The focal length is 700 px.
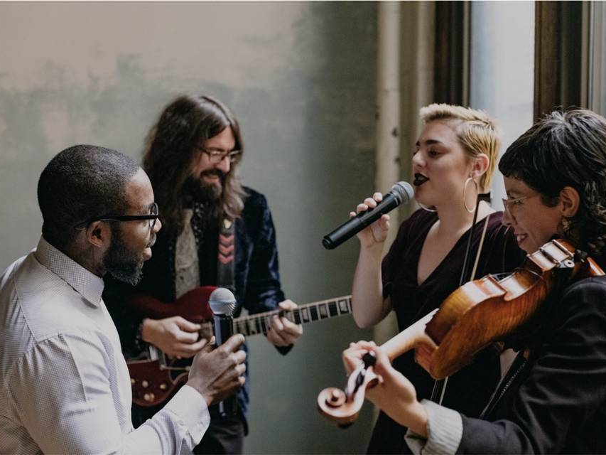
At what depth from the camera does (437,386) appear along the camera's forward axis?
73.9 inches

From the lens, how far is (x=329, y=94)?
350 cm

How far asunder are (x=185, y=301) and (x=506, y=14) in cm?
169

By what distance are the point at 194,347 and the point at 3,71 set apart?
1693 mm

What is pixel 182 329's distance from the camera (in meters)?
2.49

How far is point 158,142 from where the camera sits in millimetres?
2729

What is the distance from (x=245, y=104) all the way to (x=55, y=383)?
88.8 inches

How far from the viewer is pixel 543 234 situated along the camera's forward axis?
1438 millimetres

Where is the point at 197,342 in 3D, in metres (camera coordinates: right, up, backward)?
(-0.37, -0.40, -2.49)

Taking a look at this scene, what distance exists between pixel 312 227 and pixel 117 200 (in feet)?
6.62

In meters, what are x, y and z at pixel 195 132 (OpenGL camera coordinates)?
(-0.40, 0.35, -2.64)

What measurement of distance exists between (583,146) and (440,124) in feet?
2.26

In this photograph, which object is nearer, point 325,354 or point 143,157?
point 143,157

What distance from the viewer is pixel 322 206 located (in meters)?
3.53

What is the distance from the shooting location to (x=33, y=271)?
1.53 metres

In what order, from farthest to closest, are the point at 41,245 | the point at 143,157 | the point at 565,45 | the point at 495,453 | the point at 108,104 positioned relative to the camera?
the point at 108,104 → the point at 143,157 → the point at 565,45 → the point at 41,245 → the point at 495,453

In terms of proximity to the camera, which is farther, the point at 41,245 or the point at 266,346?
the point at 266,346

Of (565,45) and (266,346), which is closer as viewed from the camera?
(565,45)

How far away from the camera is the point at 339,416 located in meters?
1.13

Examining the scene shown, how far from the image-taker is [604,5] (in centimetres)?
218

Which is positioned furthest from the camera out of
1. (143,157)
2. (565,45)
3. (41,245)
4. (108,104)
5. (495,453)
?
(108,104)

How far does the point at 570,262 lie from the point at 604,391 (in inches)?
9.2

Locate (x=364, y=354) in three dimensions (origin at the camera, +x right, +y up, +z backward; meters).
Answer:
(0.11, -0.22, -1.22)
